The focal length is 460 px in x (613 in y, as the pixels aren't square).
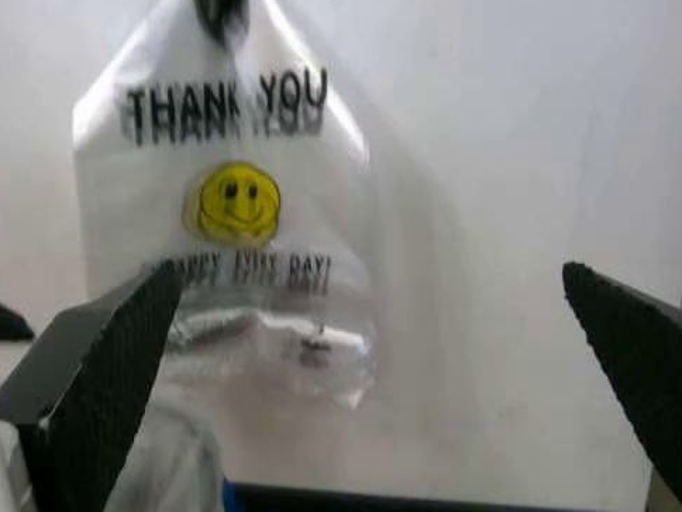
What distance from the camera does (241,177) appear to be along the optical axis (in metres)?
0.520

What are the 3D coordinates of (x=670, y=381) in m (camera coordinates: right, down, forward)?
(0.064, 0.018, 0.090)

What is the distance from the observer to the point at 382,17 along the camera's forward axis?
19.25 inches

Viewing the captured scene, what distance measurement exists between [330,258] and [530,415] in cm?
30.0

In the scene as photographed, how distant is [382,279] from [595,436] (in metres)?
0.304

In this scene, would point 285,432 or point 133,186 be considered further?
point 285,432

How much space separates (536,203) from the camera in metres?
0.518

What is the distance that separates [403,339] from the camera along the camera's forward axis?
56.9cm

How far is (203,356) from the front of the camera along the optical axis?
55.6 cm

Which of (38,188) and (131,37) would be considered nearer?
(131,37)

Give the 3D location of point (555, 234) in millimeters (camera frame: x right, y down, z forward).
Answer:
(241, -18, 523)

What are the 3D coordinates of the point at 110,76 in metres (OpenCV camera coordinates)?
(-0.240, -0.140, 0.468)

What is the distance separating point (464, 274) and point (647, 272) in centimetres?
20.0

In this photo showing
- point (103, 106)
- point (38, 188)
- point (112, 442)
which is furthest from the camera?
point (38, 188)

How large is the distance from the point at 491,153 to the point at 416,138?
82 mm

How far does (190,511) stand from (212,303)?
259 millimetres

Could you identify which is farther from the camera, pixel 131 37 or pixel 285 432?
pixel 285 432

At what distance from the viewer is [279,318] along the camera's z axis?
0.536 metres

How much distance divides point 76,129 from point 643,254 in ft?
2.036

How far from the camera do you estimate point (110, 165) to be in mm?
479

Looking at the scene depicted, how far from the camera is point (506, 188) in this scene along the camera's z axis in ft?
1.695

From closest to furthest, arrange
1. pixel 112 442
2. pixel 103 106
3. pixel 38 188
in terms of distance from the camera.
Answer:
pixel 112 442, pixel 103 106, pixel 38 188

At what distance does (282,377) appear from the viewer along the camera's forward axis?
0.551 m
